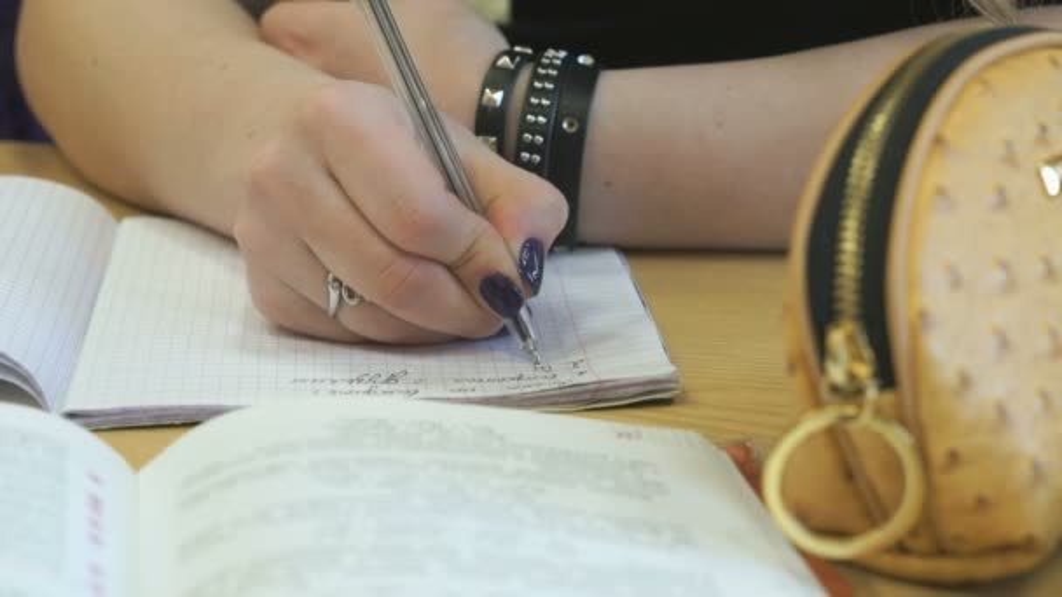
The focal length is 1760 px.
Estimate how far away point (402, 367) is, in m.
0.494
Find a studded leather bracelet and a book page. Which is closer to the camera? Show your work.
Studded leather bracelet: at (542, 119), depth ≈ 56.2 cm
Book page: at (250, 360), depth ≈ 49.3 cm
Comparison: 49.3 < 56.2
Answer: book page
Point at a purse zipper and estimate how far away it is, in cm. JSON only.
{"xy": [872, 217], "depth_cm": 37.8}
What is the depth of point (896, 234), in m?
0.375
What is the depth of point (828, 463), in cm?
39.0
